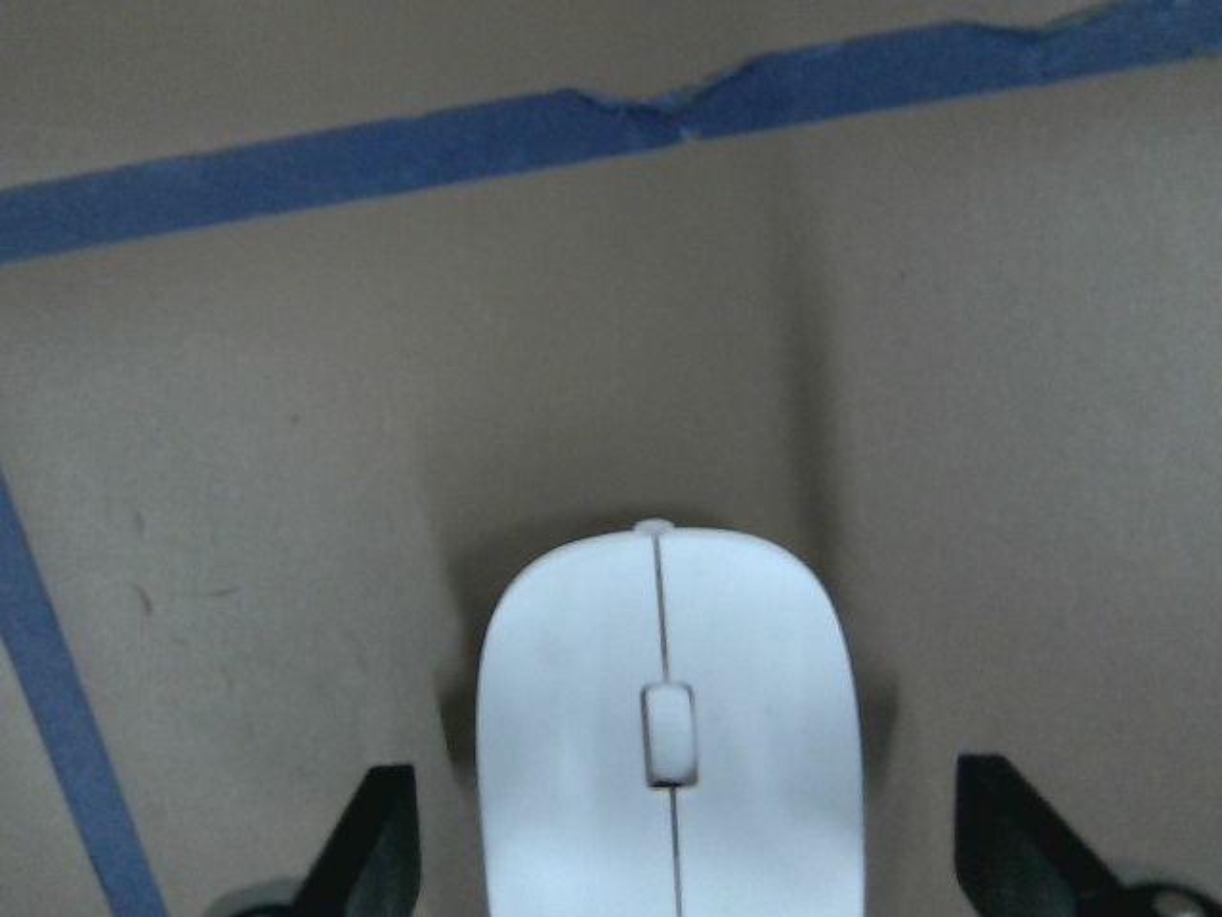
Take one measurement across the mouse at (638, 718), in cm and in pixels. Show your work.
True size: about 5.6 cm
Edge pixels: (478, 718), (858, 718)
Size in pixels = 858 - 478 = 380 px
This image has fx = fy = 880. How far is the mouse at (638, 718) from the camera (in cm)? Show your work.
Depth = focal length * true size / size in pixels = 880 * 5.6 / 380 = 13.0 cm
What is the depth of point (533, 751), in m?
0.130
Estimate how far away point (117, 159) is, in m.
0.125
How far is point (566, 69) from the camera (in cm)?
12.3
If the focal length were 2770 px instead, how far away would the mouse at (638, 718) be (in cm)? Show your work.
Depth = focal length * true size / size in pixels = 2770 * 5.6 / 380 = 40.8 cm
